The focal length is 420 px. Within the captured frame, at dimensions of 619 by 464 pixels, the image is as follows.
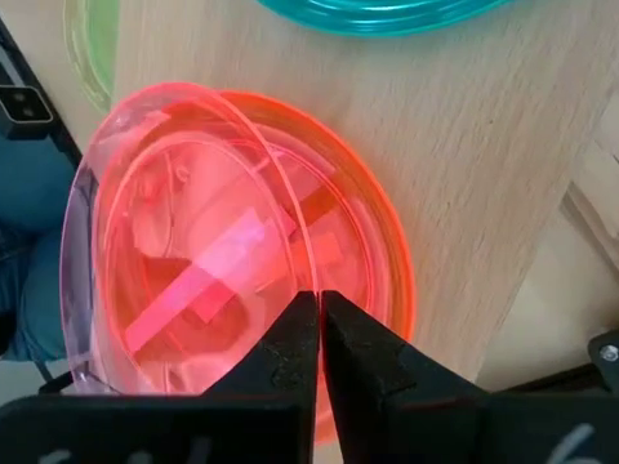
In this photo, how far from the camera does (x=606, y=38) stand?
12.6 centimetres

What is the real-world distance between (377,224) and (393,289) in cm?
2.5

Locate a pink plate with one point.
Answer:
(182, 245)

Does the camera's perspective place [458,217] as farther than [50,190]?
No

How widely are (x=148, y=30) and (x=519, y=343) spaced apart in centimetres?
29.8

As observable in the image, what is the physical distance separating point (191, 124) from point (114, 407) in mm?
130

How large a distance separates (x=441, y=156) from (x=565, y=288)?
187mm

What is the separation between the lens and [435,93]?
0.147 metres

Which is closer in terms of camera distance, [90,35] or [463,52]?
[463,52]

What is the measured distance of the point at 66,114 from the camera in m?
0.414

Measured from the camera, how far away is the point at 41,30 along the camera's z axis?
1.317ft

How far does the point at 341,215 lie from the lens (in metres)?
0.158

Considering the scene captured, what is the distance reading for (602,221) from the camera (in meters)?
0.265

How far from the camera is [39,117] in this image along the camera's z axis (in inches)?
15.65

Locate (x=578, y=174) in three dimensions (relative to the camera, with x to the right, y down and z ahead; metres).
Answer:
(0.162, -0.035, 0.263)

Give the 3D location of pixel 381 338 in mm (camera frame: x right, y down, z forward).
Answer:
(13, 19, 77)

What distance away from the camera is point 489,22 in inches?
5.36

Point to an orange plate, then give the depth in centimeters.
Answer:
(384,245), 15.7 centimeters
